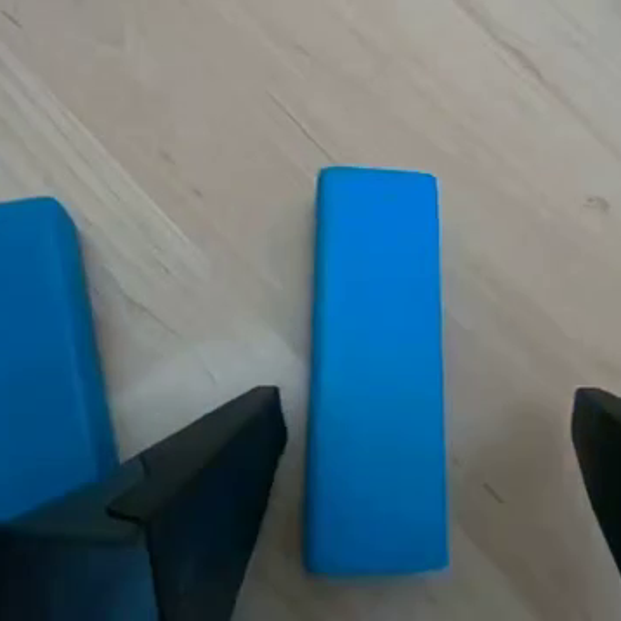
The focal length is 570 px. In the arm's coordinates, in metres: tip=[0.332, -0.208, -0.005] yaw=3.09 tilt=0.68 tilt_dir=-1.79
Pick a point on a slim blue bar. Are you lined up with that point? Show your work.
Slim blue bar: pixel (373, 365)
Spot straight below the gripper: (429, 409)
Error right in the image ≈ -0.012 m
Error up in the image ≈ 0.005 m
Image right, in the arm's axes = (cos(yaw), sin(yaw)) = (cos(3.09), sin(3.09)) = (-0.999, 0.052)
Image up, in the arm's axes = (-sin(yaw), cos(yaw)) = (-0.052, -0.999)
Move = error right * image right + error up * image up = -0.012 * (-0.999, 0.052) + 0.005 * (-0.052, -0.999) = (0.012, -0.006) m
New position = tip + move = (0.332, -0.208) + (0.012, -0.006) = (0.344, -0.214) m
Length of the move = sqrt(0.012^2 + (-0.006)^2) = 0.013 m
Lined up (within 0.02 m)? 0.013 < 0.02, so yes
